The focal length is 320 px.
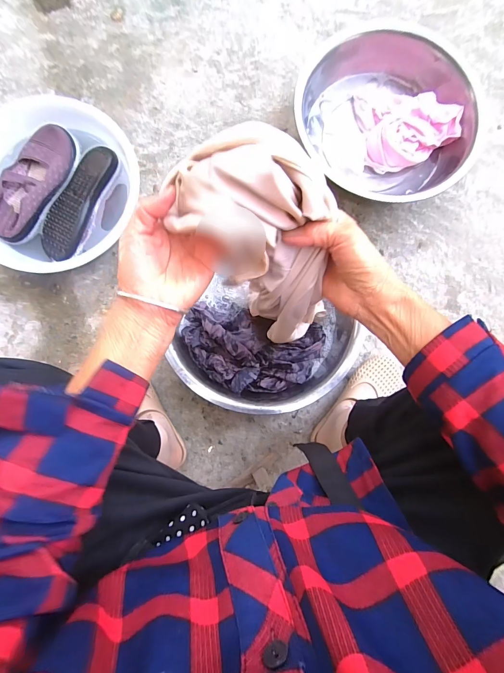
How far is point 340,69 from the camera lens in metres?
0.659

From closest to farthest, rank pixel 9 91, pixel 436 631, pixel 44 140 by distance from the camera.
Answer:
1. pixel 436 631
2. pixel 44 140
3. pixel 9 91

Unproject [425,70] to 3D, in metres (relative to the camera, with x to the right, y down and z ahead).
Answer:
(0.368, -0.563, 0.673)

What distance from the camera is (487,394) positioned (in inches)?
9.58

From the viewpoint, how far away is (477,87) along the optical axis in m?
0.736

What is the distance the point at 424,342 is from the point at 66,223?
656 mm

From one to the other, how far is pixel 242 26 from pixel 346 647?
1.059 m

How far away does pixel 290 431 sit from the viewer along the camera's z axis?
67.4 cm

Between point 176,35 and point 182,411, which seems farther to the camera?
point 176,35

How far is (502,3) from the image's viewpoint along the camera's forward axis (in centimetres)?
77.9

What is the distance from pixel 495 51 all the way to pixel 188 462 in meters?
1.199

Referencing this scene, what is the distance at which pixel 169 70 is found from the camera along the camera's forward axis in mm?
725

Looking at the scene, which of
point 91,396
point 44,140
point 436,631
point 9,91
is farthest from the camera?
point 9,91

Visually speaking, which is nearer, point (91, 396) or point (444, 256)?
point (91, 396)

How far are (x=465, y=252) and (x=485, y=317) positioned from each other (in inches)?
6.07

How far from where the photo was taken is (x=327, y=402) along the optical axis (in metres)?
0.682

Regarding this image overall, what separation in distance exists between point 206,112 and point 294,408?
0.675 meters

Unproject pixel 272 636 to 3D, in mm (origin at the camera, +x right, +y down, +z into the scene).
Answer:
(12, 175, 186)

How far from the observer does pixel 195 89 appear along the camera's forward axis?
0.722 metres

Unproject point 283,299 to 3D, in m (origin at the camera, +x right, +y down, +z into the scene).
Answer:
(0.034, -0.040, 0.339)

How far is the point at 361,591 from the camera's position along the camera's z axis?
0.201m

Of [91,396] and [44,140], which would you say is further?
[44,140]

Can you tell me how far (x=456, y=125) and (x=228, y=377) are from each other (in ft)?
2.335
